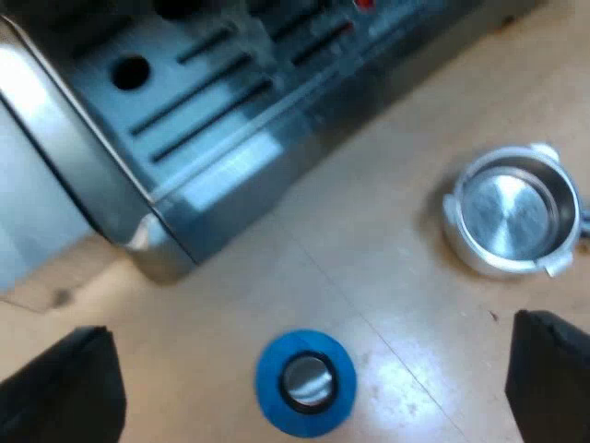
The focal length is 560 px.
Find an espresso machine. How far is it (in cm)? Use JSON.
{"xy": [212, 119], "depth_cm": 25.5}
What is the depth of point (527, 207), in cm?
28.2
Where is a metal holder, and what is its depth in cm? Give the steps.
Location: (513, 221)
Opposite edges: (482, 155), (542, 270)
Size in the image = √((542 − 482)² + (270 − 155)²) = 130 px
Actual size ≈ 6.3 cm
Depth = focal length × actual size / size in the image = 560 × 6.3 / 130 = 27.1 cm
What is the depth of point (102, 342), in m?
0.109
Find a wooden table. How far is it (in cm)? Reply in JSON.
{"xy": [387, 277], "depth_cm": 29.9}
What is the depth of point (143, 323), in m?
0.289
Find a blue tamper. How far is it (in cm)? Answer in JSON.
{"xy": [306, 383], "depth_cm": 28.2}
